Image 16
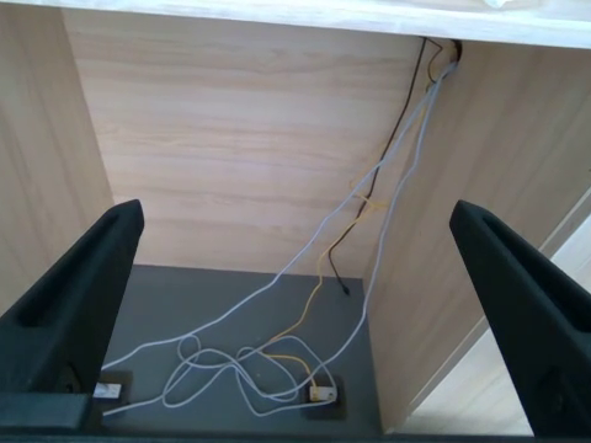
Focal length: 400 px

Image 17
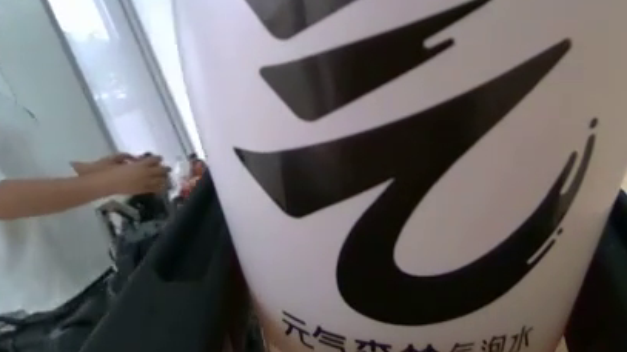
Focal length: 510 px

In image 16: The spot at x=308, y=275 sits 51.9 inches from the camera.
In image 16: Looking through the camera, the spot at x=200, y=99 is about 35.3 inches away.
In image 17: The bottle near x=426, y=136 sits 2.3 inches from the camera.
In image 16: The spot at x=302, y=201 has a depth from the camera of 43.6 inches.
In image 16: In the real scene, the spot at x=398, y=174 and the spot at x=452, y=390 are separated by 19.7 inches, point to point.
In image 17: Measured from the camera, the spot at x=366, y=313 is 2.9 inches away.
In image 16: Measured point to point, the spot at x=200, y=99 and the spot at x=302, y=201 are 14.8 inches apart.
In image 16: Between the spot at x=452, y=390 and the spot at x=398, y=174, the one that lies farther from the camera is the spot at x=398, y=174.
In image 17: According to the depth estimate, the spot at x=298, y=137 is 2.4 inches from the camera.
